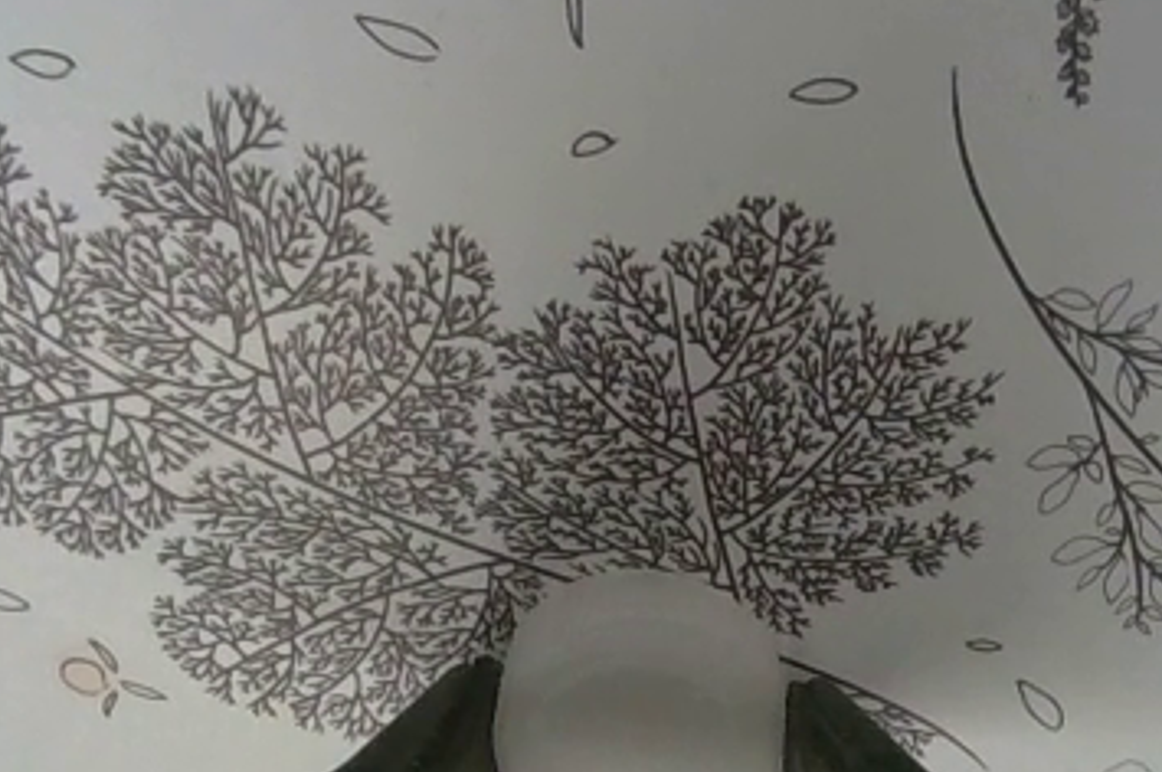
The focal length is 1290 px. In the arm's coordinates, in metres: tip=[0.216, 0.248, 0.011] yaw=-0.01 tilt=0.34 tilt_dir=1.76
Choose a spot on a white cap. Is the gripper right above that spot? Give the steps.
White cap: pixel (643, 708)
Spot straight below the gripper: (639, 696)
Error right in the picture ≈ 0.002 m
Error up in the picture ≈ 0.007 m
Picture right, in the arm's axes = (cos(yaw), sin(yaw)) = (cos(-0.01), sin(-0.01)) = (1.000, -0.010)
Picture up, in the arm's axes = (-sin(yaw), cos(yaw)) = (0.010, 1.000)
Move = error right · picture right + error up · picture up = 0.002 · (1.000, -0.010) + 0.007 · (0.010, 1.000) = (0.002, 0.007) m
New position = tip + move = (0.216, 0.248) + (0.002, 0.007) = (0.218, 0.255) m
Length of the move = √(0.002² + 0.007²) = 0.007 m
Lined up (within 0.02 m)? 0.007 < 0.02, so yes
